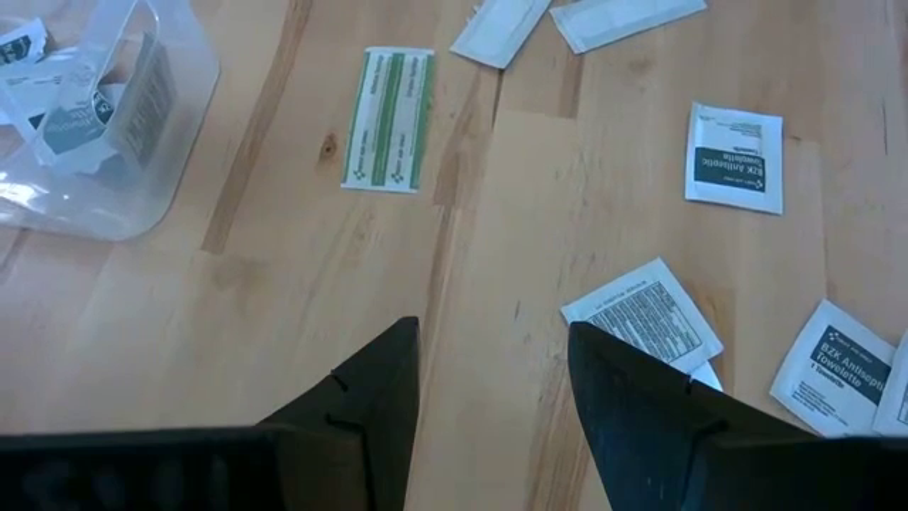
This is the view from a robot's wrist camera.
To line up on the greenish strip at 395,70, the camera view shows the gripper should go up.
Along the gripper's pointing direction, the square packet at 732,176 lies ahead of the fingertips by six inches.
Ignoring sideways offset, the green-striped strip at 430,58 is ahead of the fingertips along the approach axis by seven inches.
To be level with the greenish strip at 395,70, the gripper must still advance seven inches.
